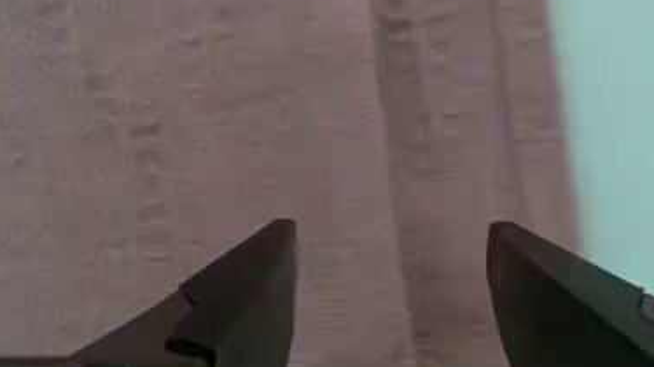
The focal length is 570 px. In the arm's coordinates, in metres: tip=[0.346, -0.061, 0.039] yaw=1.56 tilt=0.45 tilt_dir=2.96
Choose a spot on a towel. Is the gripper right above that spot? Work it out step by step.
Towel: pixel (123, 77)
Spot straight below the gripper: (365, 234)
Offset right in the picture ≈ -0.058 m
Offset up in the picture ≈ 0.037 m
Picture right, in the arm's axes = (cos(yaw), sin(yaw)) = (cos(1.56), sin(1.56)) = (0.011, 1.000)
Picture up, in the arm's axes = (-sin(yaw), cos(yaw)) = (-1.000, 0.011)
Move = offset right × picture right + offset up × picture up = -0.058 × (0.011, 1.000) + 0.037 × (-1.000, 0.011) = (-0.038, -0.058) m
Goal = tip + move = (0.346, -0.061) + (-0.038, -0.058) = (0.308, -0.119) m
Length of the move = √((-0.038)² + (-0.058)²) = 0.069 m
Lined up (within 0.02 m)? 0.069 ≥ 0.02, so no
